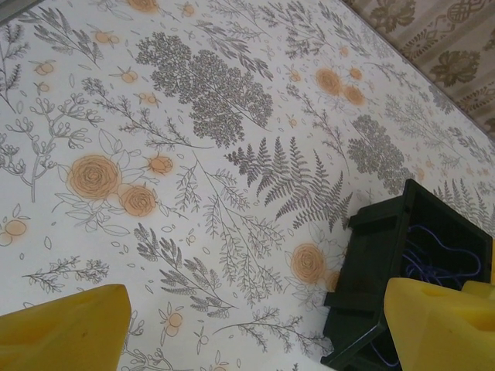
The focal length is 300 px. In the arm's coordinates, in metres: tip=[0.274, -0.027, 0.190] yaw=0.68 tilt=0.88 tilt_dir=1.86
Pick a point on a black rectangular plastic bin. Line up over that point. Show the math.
Black rectangular plastic bin: at (356, 324)
Spot straight below the gripper: (165, 293)
Gap right in the image ≈ 0.153 m
Gap up in the image ≈ -0.026 m
Image right, in the arm's axes = (cos(yaw), sin(yaw)) = (cos(0.68), sin(0.68)) = (0.778, 0.629)
Image up, in the arm's axes = (-sin(yaw), cos(yaw)) = (-0.629, 0.778)
Move = gap right × image right + gap up × image up = 0.153 × (0.778, 0.629) + (-0.026) × (-0.629, 0.778) = (0.135, 0.076) m
Target = tip + move = (0.274, -0.027) + (0.135, 0.076) = (0.409, 0.049) m
Distance to move = √(0.135² + 0.076²) = 0.155 m
Lined up before the move (within 0.02 m)? 0.155 ≥ 0.02, so no
